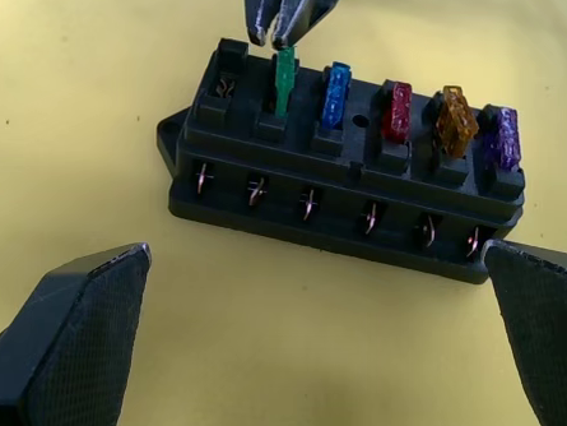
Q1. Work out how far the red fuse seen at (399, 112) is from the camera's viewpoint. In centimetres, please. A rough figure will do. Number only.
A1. 13

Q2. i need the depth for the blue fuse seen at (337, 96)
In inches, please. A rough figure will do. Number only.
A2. 5

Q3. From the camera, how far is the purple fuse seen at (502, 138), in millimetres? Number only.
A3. 134

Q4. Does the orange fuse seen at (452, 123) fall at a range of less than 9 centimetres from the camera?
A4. nope

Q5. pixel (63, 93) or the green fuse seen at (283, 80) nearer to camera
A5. green fuse seen at (283, 80)

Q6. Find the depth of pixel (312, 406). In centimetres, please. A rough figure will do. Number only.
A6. 12

